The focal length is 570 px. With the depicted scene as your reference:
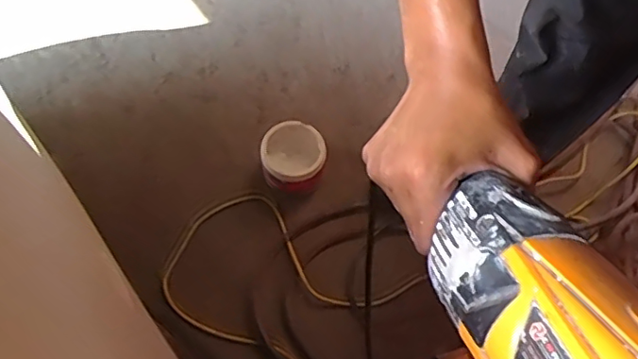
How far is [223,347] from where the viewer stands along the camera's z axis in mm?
853

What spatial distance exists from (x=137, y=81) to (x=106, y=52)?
9.5 cm

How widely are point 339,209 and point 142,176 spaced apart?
0.343m

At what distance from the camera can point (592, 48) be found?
641 millimetres

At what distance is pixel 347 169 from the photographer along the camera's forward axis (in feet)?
3.309

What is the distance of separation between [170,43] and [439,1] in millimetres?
856

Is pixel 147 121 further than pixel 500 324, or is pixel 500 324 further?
pixel 147 121

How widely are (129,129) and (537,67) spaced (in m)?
0.686

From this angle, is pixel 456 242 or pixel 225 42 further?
pixel 225 42

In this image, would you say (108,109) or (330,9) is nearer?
(108,109)

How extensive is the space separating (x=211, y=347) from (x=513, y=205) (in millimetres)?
656

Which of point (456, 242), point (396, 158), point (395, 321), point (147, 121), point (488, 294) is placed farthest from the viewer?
point (147, 121)

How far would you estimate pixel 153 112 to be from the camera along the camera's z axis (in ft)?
3.425

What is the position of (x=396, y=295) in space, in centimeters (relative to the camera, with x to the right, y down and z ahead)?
(12.7, 18.7, 92.3)

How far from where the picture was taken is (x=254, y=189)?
0.985 metres

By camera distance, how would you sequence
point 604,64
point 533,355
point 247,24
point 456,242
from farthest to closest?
point 247,24
point 604,64
point 456,242
point 533,355

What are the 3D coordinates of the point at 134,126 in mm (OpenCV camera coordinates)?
(-325, -94, 1024)

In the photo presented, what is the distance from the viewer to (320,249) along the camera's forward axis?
93.6cm

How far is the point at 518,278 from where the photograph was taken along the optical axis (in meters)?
0.252

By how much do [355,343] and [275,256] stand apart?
187 millimetres

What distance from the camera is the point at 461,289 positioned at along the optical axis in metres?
0.280

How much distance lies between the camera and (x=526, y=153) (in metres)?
0.334

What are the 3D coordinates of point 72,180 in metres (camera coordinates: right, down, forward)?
(-0.407, 0.002, 0.965)
